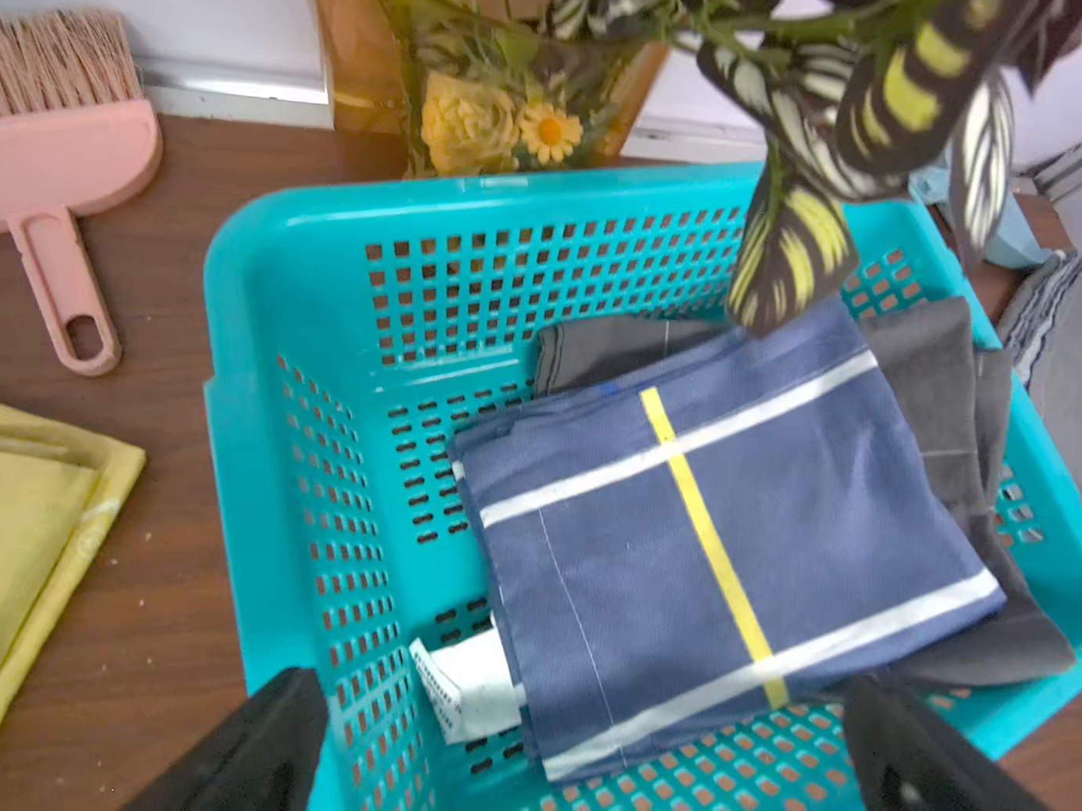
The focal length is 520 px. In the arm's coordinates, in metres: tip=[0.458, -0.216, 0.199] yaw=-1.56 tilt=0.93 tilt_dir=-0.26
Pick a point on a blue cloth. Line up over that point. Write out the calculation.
Blue cloth: pixel (636, 666)
Going straight down, the gripper lands at: (461, 625)
Error right in the picture ~ 0.075 m
Error up in the picture ~ -0.016 m
Picture right, in the arm's axes = (cos(yaw), sin(yaw)) = (cos(-1.56), sin(-1.56)) = (0.011, -1.000)
Picture up, in the arm's axes = (-sin(yaw), cos(yaw)) = (1.000, 0.011)
Move = error right * picture right + error up * picture up = 0.075 * (0.011, -1.000) + (-0.016) * (1.000, 0.011) = (-0.015, -0.075) m
Goal = tip + move = (0.458, -0.216) + (-0.015, -0.075) = (0.443, -0.291) m
Distance to move = sqrt((-0.015)**2 + (-0.075)**2) = 0.076 m
Lined up already (within 0.02 m)? 0.076 >= 0.02, so no
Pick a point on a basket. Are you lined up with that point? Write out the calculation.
Basket: pixel (387, 294)
Going straight down, the gripper lands at: (461, 625)
Error right in the picture ~ -0.052 m
Error up in the picture ~ 0.125 m
Picture right, in the arm's axes = (cos(yaw), sin(yaw)) = (cos(-1.56), sin(-1.56)) = (0.011, -1.000)
Picture up, in the arm's axes = (-sin(yaw), cos(yaw)) = (1.000, 0.011)
Move = error right * picture right + error up * picture up = -0.052 * (0.011, -1.000) + 0.125 * (1.000, 0.011) = (0.124, 0.053) m
Goal = tip + move = (0.458, -0.216) + (0.124, 0.053) = (0.582, -0.163) m
Distance to move = sqrt(0.124**2 + 0.053**2) = 0.135 m
Lined up (within 0.02 m)? 0.135 >= 0.02, so no
